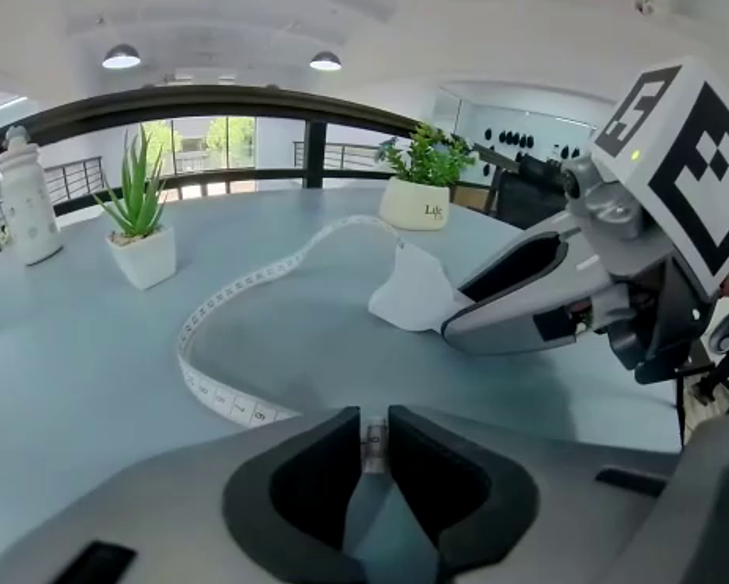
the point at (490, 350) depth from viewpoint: 134 millimeters
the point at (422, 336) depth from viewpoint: 170 millimeters
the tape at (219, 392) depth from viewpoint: 110 millimeters
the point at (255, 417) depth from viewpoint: 103 millimeters
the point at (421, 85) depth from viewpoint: 3488 millimeters
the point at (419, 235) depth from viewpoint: 376 millimeters
